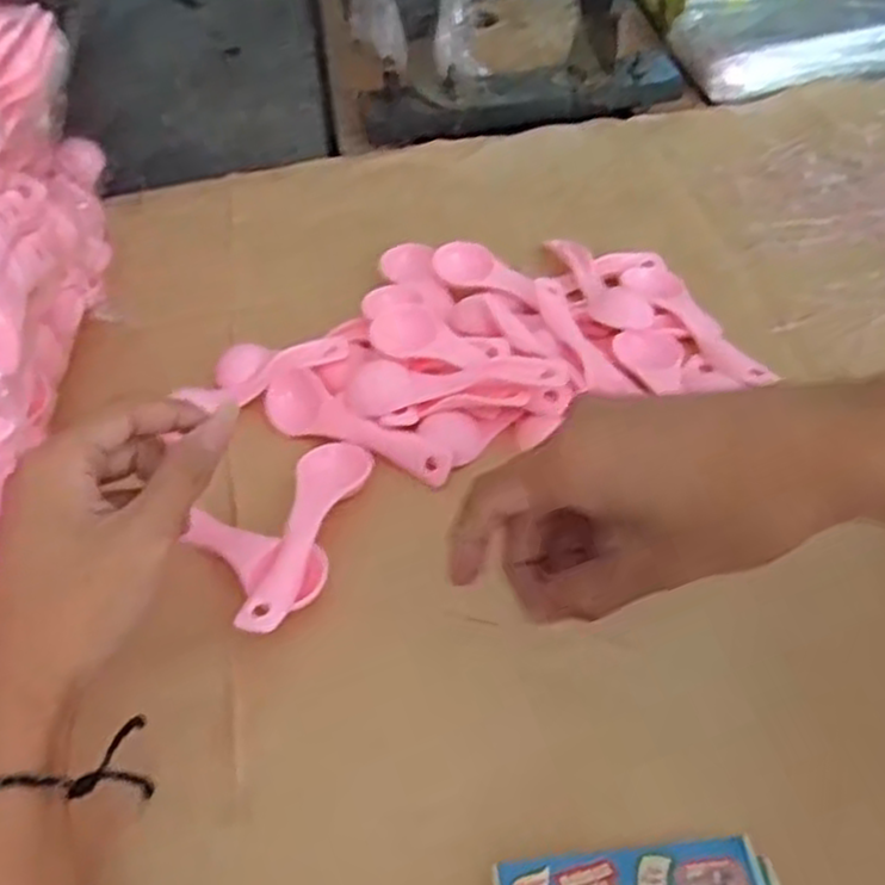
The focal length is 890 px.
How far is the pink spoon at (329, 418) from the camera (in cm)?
44.8
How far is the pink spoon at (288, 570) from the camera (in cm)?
40.9
